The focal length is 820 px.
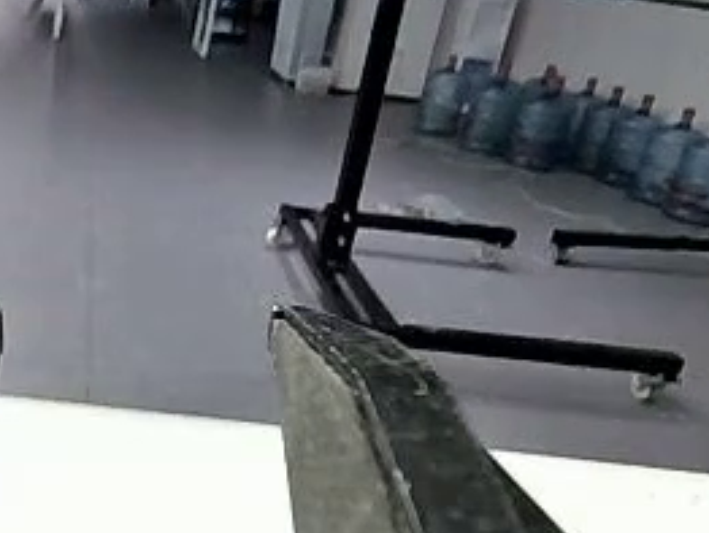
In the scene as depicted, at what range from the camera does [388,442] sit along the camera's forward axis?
0.070m

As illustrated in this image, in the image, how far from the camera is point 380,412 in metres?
0.074

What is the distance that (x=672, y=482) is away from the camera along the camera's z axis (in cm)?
47.4

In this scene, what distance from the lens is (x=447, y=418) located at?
0.244ft
